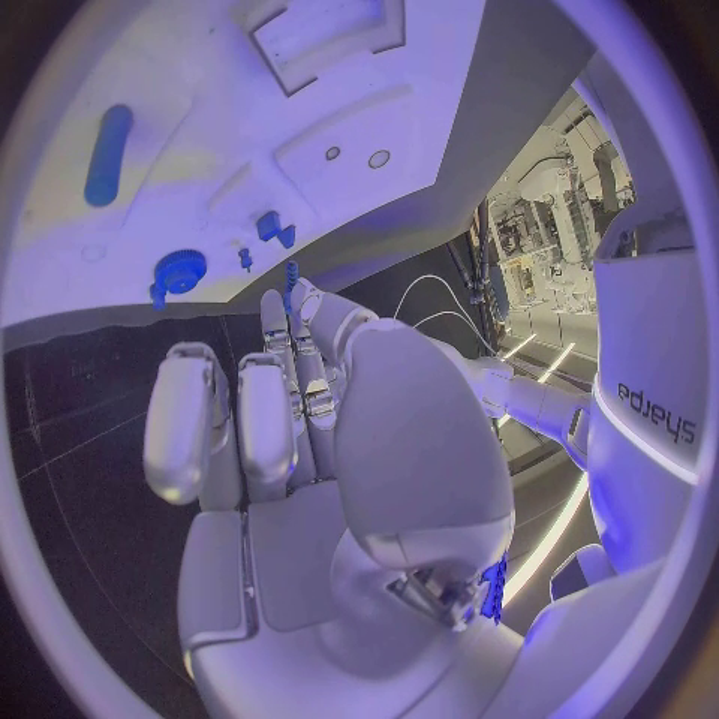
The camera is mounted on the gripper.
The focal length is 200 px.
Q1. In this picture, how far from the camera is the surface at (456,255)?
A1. 0.632 meters

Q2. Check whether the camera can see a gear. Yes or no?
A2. yes

